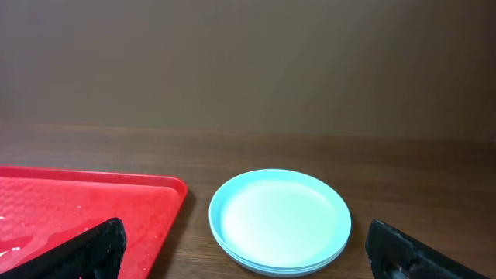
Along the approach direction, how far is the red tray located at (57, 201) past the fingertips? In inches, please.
It's 9.2 inches.
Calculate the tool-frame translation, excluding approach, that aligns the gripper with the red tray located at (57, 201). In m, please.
It's 0.290 metres to the left and 0.175 metres down.
